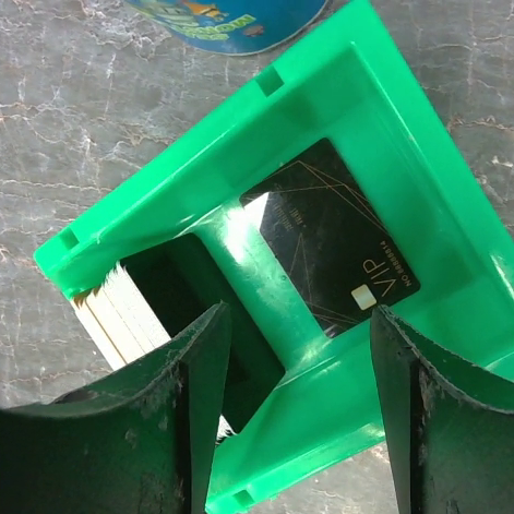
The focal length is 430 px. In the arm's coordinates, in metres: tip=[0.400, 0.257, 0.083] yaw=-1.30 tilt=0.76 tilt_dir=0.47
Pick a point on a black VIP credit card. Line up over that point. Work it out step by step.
Black VIP credit card: pixel (322, 229)
Where the gripper would land: (323, 281)
Error right in the image ≈ 0.000 m
Error up in the image ≈ 0.025 m
Image right, in the arm's axes = (cos(yaw), sin(yaw)) = (cos(-1.30), sin(-1.30)) = (0.267, -0.964)
Image up, in the arm's axes = (-sin(yaw), cos(yaw)) = (0.964, 0.267)
Move = error right × image right + error up × image up = 0.000 × (0.267, -0.964) + 0.025 × (0.964, 0.267) = (0.024, 0.007) m
New position = tip + move = (0.400, 0.257) + (0.024, 0.007) = (0.424, 0.264) m
Distance to move = √(0.024² + 0.007²) = 0.025 m
Already lined up (within 0.02 m)? 0.025 ≥ 0.02, so no
